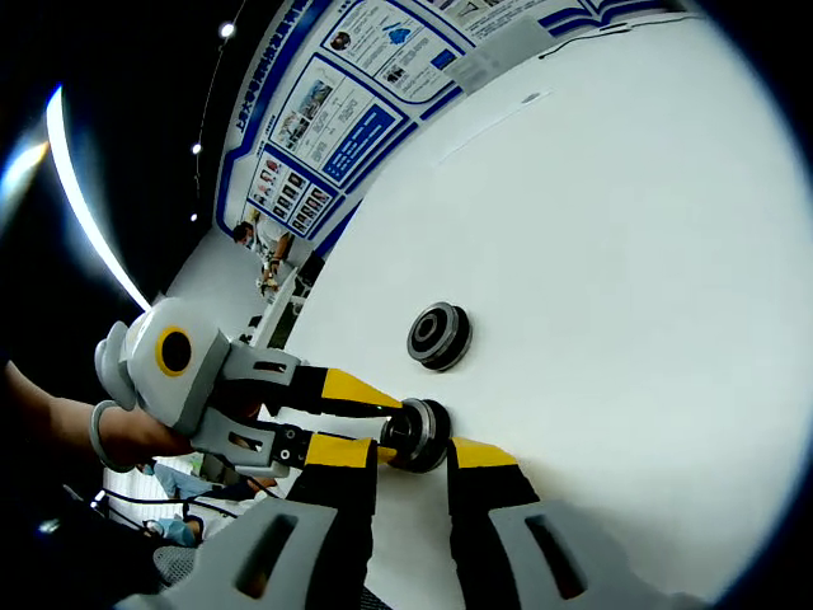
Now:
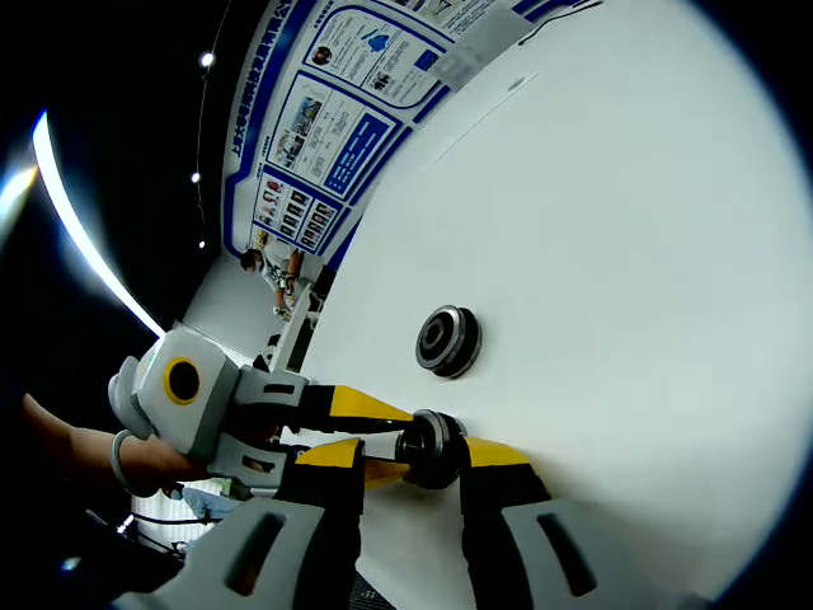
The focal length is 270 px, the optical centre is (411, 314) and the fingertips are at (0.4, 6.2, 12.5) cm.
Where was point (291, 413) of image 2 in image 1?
[281, 392]
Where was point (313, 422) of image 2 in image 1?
[302, 402]
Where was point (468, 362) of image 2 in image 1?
[457, 357]
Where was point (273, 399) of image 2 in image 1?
[264, 377]
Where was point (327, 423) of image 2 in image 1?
[317, 405]
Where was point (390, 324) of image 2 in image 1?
[381, 315]
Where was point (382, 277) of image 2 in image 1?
[376, 269]
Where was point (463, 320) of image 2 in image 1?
[456, 318]
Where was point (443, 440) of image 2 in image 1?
[429, 428]
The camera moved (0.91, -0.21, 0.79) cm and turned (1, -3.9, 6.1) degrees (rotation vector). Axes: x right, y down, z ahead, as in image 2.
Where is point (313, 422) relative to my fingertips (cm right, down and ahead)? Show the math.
In image 1: (302, 402)
Lens distortion: too large to triangulate
Depth by eye ≈ 14.2 cm
Right of the camera ≈ -5.8 cm
Down from the camera ≈ 6.4 cm
From the fingertips = (right, down, depth) - fingertips = (-5.8, 6.4, 14.2) - (0.4, 6.2, 12.5) = (-6.2, 0.2, 1.7) cm
Is that point where the fingertips would close? no
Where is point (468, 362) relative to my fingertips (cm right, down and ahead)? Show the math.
In image 1: (457, 357)
Lens distortion: small
With the camera's turn undone = (457, 357) rotated by (-1, 3.9, -6.1) degrees = (481, 356)
Disparity in x = 481 - 468 = 13 px
Pixels from centre = 481 - 411 = 70 px
Depth = (focal length * move right - pixels from centre * move ahead) / disparity = (270 * 0.91 - 70 * 0.79) / 13 = (245.7 - 55.3) / 13 = 190.4 / 13 = 14.6 cm
Right of the camera = (x - centre x) * depth / focal length = (468 - 411) * 14.6 / 270 = 3.1 cm
Down from the camera = (y - centre y) * depth / focal length = (362 - 314) * 14.6 / 270 = 2.6 cm
From the fingertips = (right, down, depth) - fingertips = (3.1, 2.6, 14.6) - (0.4, 6.2, 12.5) = (2.7, -3.6, 2.1) cm
Is that point where the fingertips would close? no
